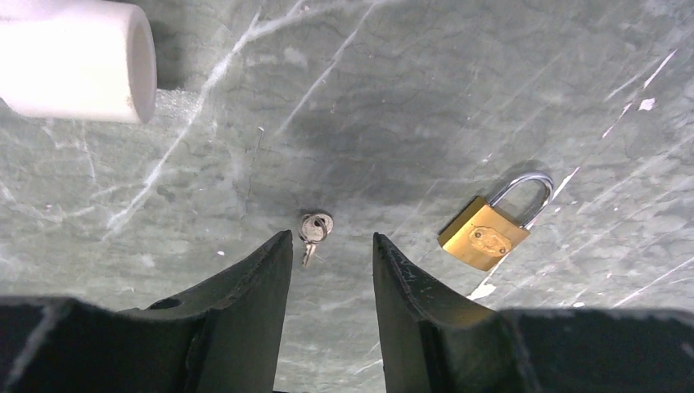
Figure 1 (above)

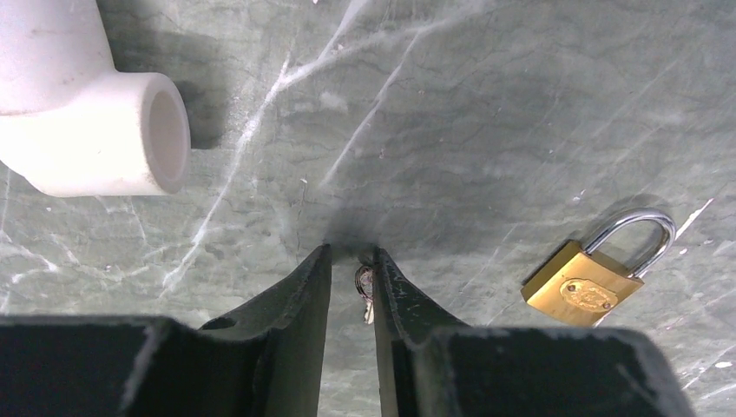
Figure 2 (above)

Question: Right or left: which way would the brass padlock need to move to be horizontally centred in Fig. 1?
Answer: Left

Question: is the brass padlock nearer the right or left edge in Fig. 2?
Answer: Right

